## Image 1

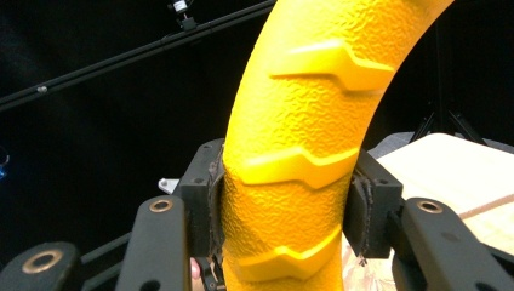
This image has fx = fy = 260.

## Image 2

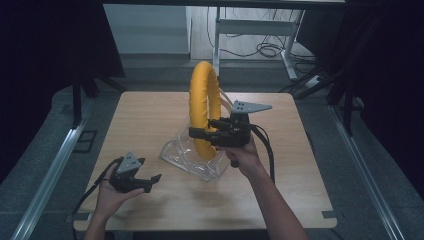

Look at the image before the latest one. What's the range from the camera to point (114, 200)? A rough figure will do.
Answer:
about 112 cm
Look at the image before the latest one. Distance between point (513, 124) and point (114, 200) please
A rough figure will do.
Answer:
about 173 cm
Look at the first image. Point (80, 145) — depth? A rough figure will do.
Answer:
about 100 cm
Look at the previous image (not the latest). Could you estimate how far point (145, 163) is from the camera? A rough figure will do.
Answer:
about 111 cm
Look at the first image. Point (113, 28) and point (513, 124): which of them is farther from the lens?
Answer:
point (513, 124)
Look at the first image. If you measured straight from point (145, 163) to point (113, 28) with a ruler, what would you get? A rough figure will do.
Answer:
about 53 cm
